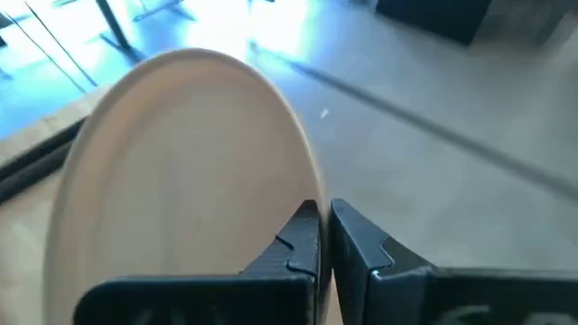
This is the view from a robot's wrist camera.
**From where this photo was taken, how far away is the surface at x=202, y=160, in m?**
About 0.165 m from the camera.

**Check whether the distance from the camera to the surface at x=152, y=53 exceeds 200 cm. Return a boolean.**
True

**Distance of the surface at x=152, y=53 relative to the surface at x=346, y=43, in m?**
The distance is about 1.637 m.

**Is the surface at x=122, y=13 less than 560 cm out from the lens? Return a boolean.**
True

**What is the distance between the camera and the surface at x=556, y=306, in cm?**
About 3.5 cm from the camera.

